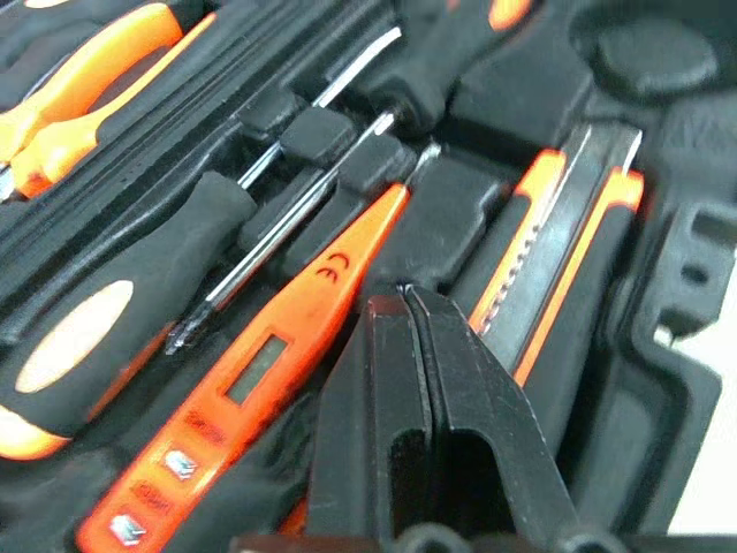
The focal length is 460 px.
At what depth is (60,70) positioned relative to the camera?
0.482ft

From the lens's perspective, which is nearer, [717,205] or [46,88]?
[717,205]

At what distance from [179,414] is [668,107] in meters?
0.15

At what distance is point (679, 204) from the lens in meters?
0.11

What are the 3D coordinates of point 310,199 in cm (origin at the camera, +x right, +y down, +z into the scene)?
(-1.5, -2.1, 12.0)

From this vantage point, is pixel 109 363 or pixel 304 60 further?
pixel 304 60

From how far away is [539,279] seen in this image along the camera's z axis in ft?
0.33

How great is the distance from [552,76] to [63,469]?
0.526ft

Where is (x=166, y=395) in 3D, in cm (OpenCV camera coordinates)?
(-4.5, 2.6, 10.0)

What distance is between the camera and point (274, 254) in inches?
4.54

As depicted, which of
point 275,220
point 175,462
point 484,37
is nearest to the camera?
point 175,462

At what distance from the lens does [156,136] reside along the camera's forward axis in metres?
0.13

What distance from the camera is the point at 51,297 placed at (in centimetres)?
10.6

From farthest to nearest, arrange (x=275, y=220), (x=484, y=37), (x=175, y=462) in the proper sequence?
(x=484, y=37) > (x=275, y=220) > (x=175, y=462)

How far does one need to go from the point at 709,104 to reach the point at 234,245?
140 mm

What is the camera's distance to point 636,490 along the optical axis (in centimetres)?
7.4

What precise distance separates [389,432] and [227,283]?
0.214ft

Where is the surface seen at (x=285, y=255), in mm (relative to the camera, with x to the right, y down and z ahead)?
(-21, -6, 113)

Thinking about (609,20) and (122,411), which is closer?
(122,411)

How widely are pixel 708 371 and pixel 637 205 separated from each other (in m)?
0.05

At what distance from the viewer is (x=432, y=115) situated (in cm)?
13.2

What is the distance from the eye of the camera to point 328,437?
60 millimetres

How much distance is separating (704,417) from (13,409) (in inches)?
5.13
